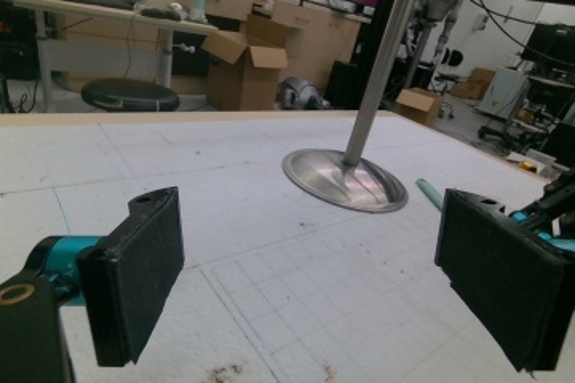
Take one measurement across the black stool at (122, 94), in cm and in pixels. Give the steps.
Actual size ≈ 29.5 cm
Opposite edges: (82, 94), (176, 94)
Apparent size = 176 - 82 = 94 px
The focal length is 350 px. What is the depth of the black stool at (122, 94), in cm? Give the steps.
Distance from the camera = focal length * actual size / apparent size = 350 * 29.5 / 94 = 109.8 cm
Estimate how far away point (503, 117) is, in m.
3.61
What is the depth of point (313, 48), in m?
3.10
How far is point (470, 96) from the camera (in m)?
4.39
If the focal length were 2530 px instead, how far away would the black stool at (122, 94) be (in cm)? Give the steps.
Distance from the camera = focal length * actual size / apparent size = 2530 * 29.5 / 94 = 794.0 cm
